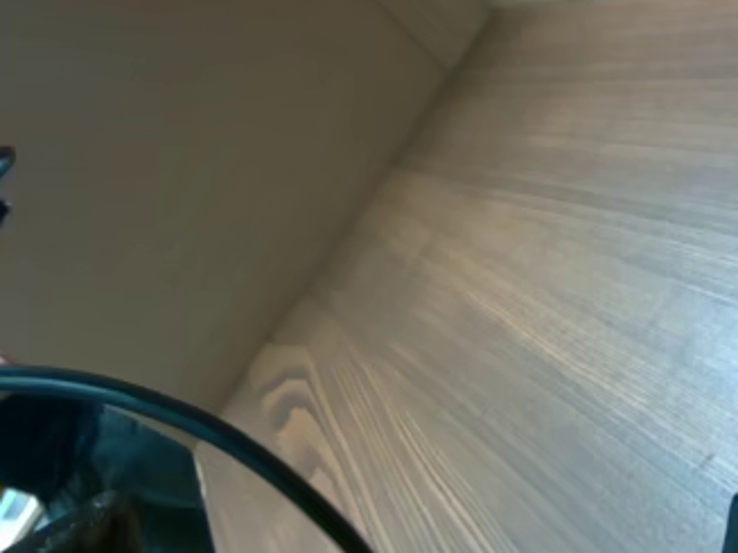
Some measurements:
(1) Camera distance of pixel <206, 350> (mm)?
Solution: Somewhere near 1076 millimeters.
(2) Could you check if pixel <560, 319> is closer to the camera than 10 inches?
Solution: No
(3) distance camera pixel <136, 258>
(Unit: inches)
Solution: The depth is 40.0 inches.
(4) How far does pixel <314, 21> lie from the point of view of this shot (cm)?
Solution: Roughly 100.6 centimeters.
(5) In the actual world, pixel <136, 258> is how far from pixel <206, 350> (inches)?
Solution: About 6.5 inches apart.
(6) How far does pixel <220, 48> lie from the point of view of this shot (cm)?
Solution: 98.3 centimeters from the camera.
